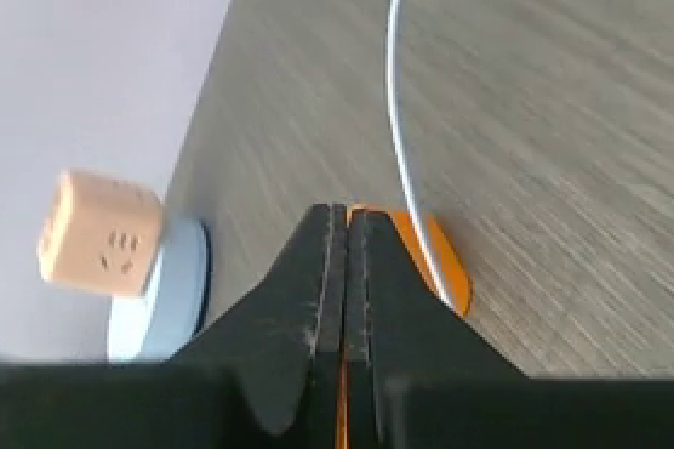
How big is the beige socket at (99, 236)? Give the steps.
True size: about 6.4 cm
Opposite edges: (87, 291), (113, 180)
Size in pixels = sqrt((113 - 87)^2 + (291 - 180)^2) = 114 px
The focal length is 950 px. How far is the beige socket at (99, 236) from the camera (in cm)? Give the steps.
Distance from the camera = focal length * true size / size in pixels = 950 * 6.4 / 114 = 53.3 cm
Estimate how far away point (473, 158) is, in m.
0.337
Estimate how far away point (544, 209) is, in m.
0.297
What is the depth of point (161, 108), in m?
0.704
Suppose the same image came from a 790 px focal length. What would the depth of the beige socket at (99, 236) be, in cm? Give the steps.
Distance from the camera = focal length * true size / size in pixels = 790 * 6.4 / 114 = 44.4 cm
